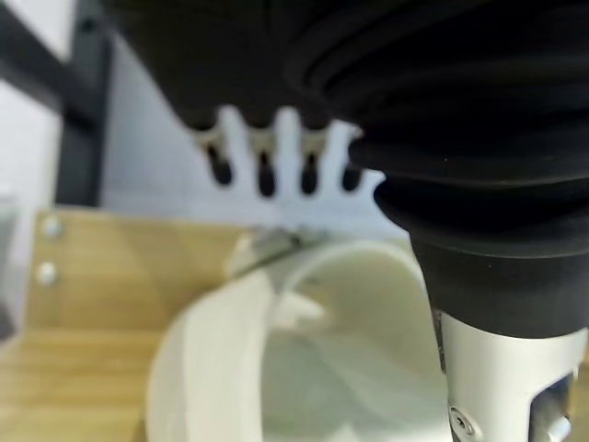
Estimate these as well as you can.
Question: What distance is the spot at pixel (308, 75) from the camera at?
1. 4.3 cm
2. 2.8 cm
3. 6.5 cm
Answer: 3. 6.5 cm

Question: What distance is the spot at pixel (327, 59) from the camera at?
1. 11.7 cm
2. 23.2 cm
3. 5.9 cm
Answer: 3. 5.9 cm

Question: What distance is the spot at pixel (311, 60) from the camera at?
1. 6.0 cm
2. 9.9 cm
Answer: 1. 6.0 cm

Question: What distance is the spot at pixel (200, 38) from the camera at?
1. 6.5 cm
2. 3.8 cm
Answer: 1. 6.5 cm

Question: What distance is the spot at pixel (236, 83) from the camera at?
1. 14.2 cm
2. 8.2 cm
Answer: 2. 8.2 cm

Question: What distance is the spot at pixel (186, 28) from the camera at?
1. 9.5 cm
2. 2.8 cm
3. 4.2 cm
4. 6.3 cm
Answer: 4. 6.3 cm

